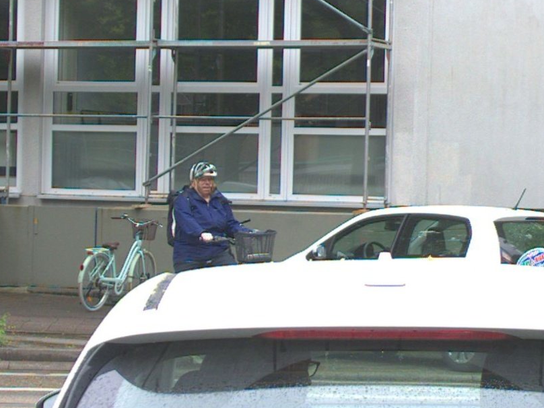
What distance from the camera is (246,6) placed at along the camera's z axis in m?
35.8

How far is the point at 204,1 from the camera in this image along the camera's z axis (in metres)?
35.5

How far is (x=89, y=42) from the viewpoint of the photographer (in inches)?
1212

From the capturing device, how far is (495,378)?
434cm

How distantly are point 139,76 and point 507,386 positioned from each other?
29.9 meters

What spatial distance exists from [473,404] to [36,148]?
28232mm

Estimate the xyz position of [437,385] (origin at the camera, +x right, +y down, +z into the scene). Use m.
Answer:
(0.31, 0.34, 4.30)

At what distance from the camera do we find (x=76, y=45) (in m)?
31.1

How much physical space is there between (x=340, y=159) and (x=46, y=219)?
13.1 ft

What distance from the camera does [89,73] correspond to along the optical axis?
32388mm

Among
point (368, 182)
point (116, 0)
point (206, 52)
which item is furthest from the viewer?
point (206, 52)

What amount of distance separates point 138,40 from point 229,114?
9.88ft

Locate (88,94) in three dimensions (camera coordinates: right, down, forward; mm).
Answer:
(-2570, -1524, 32417)

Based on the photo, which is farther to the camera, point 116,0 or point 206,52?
point 206,52

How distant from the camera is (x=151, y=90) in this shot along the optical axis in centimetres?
3139

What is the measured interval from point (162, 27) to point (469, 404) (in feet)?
88.9

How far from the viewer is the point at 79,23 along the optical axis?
3199cm

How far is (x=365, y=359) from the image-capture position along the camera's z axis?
438cm

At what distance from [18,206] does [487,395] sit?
87.7 ft

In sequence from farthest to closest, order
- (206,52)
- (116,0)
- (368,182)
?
(206,52)
(116,0)
(368,182)

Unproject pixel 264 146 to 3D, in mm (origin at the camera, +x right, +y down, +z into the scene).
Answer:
(-91, -769, 30882)

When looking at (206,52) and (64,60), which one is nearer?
(64,60)
